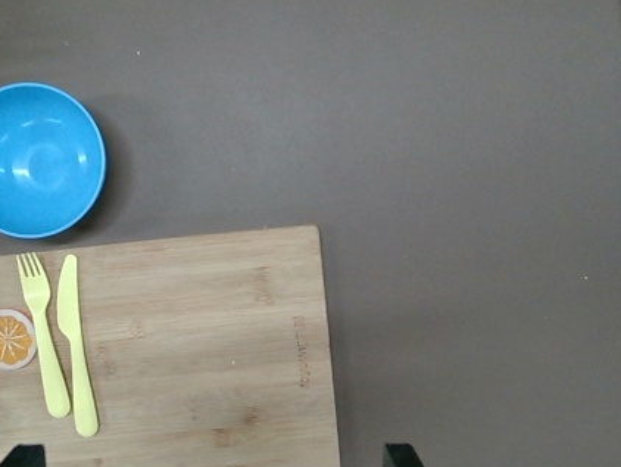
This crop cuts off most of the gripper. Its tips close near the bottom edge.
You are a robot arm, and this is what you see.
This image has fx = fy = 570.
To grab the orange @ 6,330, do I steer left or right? left
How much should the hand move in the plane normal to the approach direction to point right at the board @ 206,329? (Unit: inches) left: 1.3 in and down: 2.1 in
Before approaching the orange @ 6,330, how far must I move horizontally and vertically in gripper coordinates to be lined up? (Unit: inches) left: 8.8 in and down: 2.2 in
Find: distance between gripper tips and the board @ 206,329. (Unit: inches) 14.7 in
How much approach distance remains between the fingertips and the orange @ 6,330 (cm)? 36.9 cm
